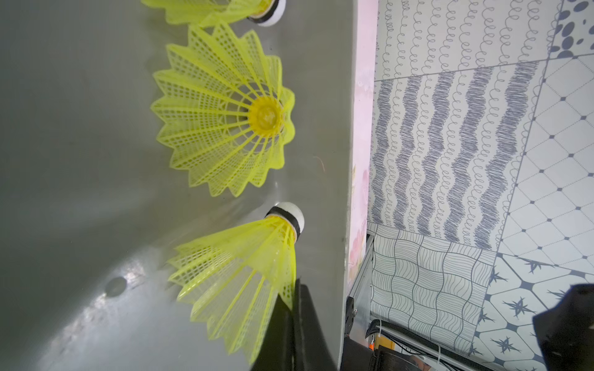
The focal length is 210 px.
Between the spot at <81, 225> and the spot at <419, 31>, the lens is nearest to the spot at <81, 225>.
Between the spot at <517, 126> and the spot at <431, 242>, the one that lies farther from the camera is the spot at <431, 242>.
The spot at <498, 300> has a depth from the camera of 48.1 centimeters.
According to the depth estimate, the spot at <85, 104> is 7.4 centimeters from the camera.
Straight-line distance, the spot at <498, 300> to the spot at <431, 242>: 17.6 centimeters.
